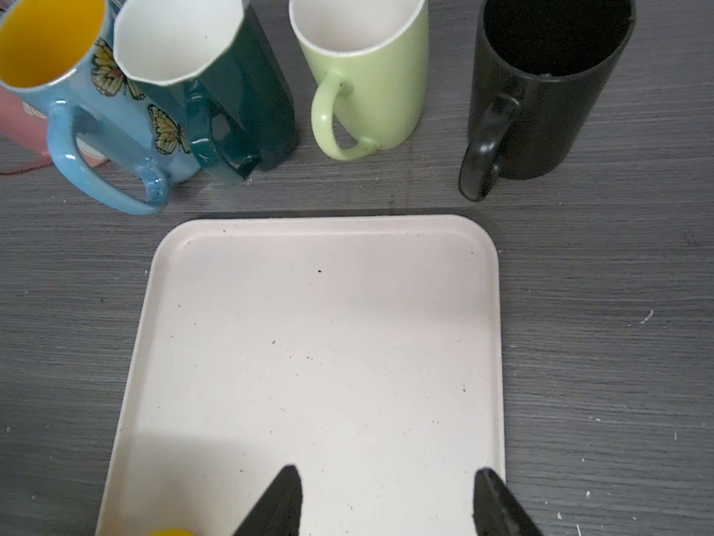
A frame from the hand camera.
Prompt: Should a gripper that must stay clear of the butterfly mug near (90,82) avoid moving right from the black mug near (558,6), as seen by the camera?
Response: No

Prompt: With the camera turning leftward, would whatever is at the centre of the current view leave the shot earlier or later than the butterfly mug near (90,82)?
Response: Earlier

